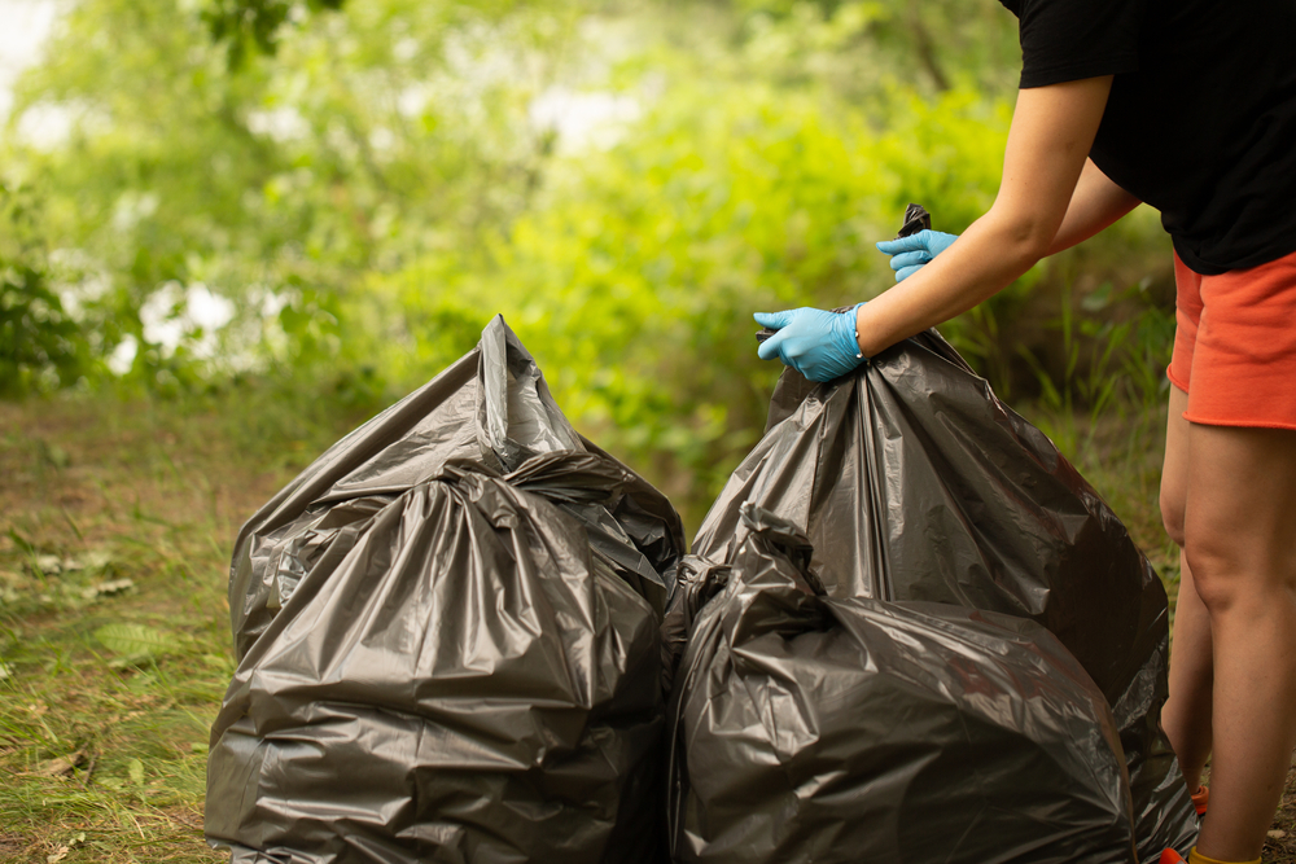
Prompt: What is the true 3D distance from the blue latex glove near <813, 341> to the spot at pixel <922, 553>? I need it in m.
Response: Roughly 0.3 metres in a straight line.

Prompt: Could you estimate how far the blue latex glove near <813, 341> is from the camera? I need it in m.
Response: Maybe 1.6 metres.

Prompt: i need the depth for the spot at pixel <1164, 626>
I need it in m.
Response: Somewhere near 1.7 metres.

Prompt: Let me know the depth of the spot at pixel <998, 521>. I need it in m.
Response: Approximately 1.6 metres.

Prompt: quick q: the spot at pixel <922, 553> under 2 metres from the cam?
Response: Yes

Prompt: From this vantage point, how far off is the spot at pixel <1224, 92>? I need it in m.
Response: 1.4 metres.

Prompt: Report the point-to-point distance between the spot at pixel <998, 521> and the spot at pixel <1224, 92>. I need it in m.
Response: Looks like 0.6 metres.

